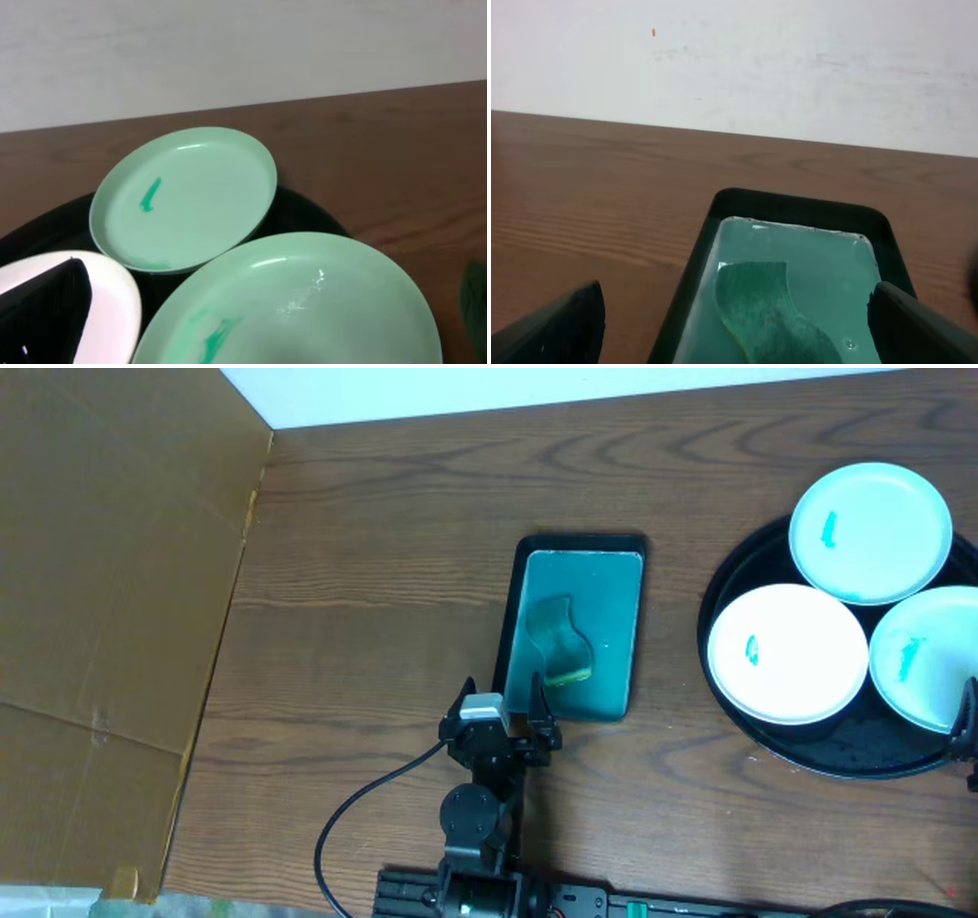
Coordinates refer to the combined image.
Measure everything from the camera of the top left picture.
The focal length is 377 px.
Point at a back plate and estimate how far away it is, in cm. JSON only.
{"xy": [185, 198], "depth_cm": 38.7}
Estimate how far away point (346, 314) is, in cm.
25.8
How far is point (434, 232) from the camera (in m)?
0.334
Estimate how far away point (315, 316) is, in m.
0.264
